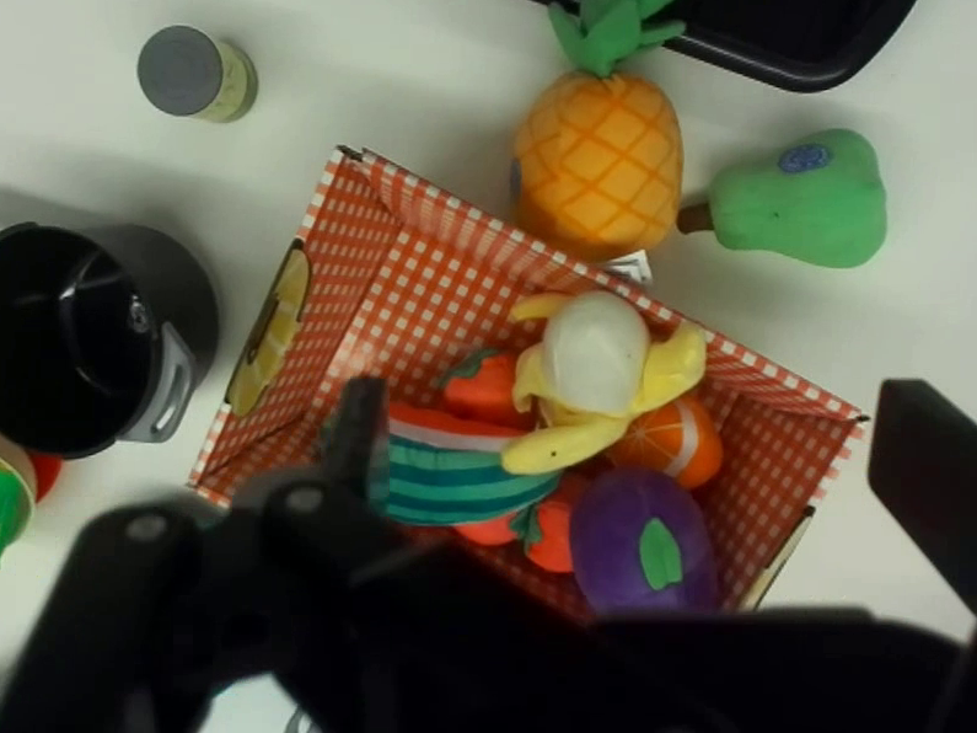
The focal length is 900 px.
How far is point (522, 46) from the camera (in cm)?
48.3
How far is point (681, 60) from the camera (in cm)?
47.5
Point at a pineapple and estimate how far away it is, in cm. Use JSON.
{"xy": [599, 144], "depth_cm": 40.8}
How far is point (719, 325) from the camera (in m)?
0.49
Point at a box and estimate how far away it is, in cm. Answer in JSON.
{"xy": [424, 267], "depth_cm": 49.3}
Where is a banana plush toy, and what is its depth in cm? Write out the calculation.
Location: (599, 374)
Edge pixels: (516, 380), (686, 391)
Span in the image = √((686 − 516)² + (391 − 380)²) = 170 px
True span ≈ 7.8 cm
Distance = focal length × true span / span in the image = 900 × 7.8 / 170 = 41.3 cm
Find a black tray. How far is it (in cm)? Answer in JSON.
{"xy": [795, 5], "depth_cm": 46.0}
